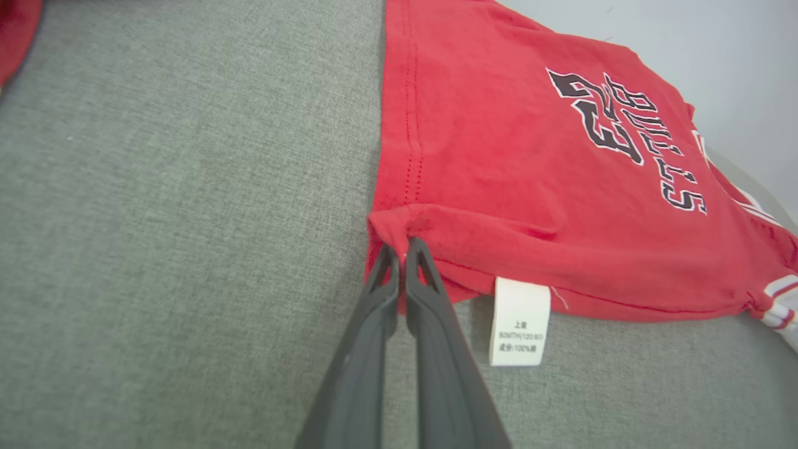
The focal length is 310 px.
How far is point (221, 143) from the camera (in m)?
0.11
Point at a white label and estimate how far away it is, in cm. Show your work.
Position in the image: (520, 321)
Edges: (516, 366), (524, 282)
Size in pixels = sqrt((524 - 516)^2 + (366 - 282)^2) = 84 px
True size: about 3.1 cm
Distance from the camera = focal length * true size / size in pixels = 310 * 3.1 / 84 = 11.4 cm
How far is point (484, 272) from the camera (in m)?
0.12
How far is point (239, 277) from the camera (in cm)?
9.6
